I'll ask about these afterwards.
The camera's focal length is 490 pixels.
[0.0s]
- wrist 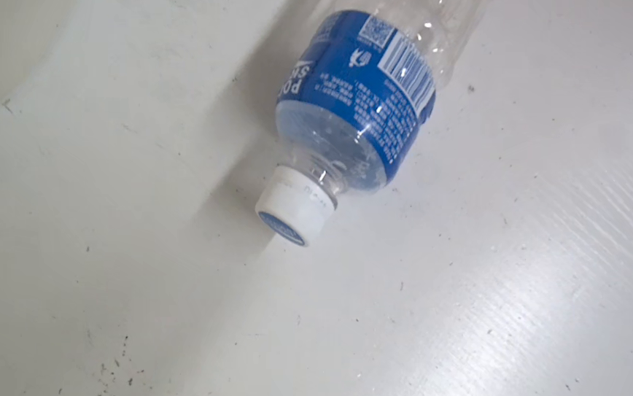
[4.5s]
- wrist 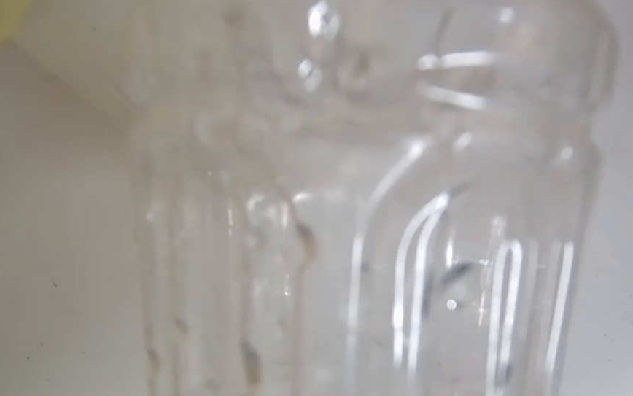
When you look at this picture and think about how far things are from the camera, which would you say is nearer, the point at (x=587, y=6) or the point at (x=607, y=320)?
the point at (x=607, y=320)
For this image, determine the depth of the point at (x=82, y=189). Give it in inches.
15.9 inches
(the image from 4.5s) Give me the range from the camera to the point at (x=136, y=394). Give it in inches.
13.7 inches
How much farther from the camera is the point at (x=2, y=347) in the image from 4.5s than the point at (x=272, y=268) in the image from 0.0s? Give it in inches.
4.8 inches
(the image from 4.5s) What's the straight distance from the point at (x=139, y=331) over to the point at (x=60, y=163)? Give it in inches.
5.8 inches
